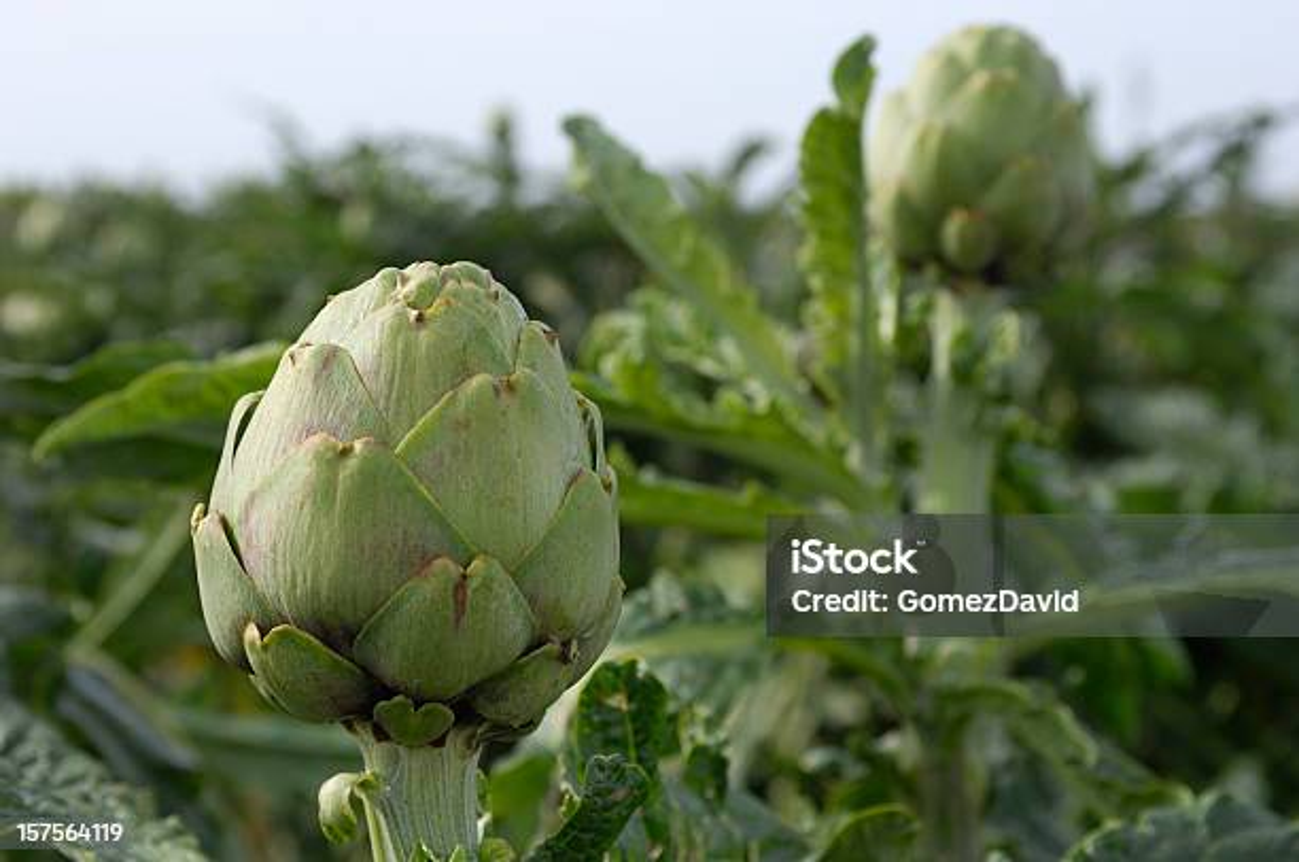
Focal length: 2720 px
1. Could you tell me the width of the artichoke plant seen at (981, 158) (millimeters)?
Approx. 90 mm
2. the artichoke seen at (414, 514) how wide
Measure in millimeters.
Approx. 105 mm
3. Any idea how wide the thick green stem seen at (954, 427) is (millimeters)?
Approx. 25 mm
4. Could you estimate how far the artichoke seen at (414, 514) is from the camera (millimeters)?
Approx. 704 mm
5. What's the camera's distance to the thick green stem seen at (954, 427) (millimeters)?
Approx. 1025 mm
